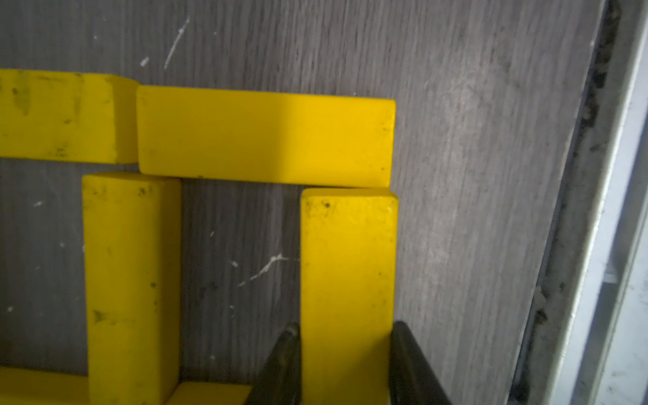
From the look of it, the spot at 442,310 is 11.3 cm from the camera.
Of the spot at 518,8 and the spot at 513,356, the one with the larger depth is the spot at 513,356.
The straight-line distance between the spot at 518,8 and the spot at 417,260 is 9.7 cm.
Comparing how far the spot at 244,332 and the spot at 375,56 are from the camera, the farther is the spot at 244,332.
The distance between the camera and the spot at 417,260 comes out to 11.1 cm.
The distance separating the spot at 375,56 and the spot at 513,356 is roughly 13.1 cm.
The distance of the spot at 244,332 from the spot at 626,402 is about 16.5 cm.
The estimated depth of the spot at 626,402 from the camera is 11.0 cm.
